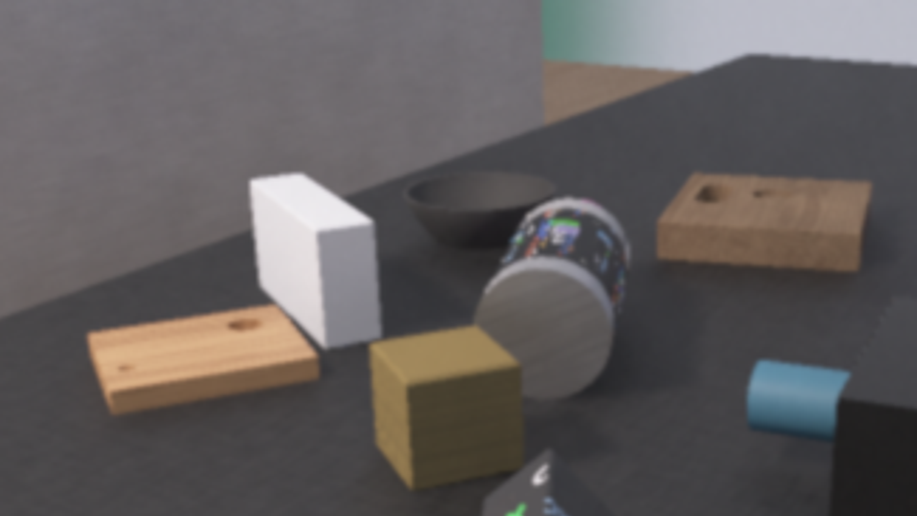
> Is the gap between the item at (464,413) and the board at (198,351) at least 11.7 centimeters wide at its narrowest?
no
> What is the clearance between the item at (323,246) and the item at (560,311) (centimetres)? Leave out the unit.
5.5
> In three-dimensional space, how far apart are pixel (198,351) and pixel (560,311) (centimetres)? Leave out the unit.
16.0
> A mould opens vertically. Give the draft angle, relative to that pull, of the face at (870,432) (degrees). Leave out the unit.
0
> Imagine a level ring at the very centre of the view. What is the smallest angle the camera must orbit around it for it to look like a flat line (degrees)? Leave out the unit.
17
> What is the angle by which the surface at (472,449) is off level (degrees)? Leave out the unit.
90
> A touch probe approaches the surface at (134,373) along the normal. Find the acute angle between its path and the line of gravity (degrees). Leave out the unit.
1
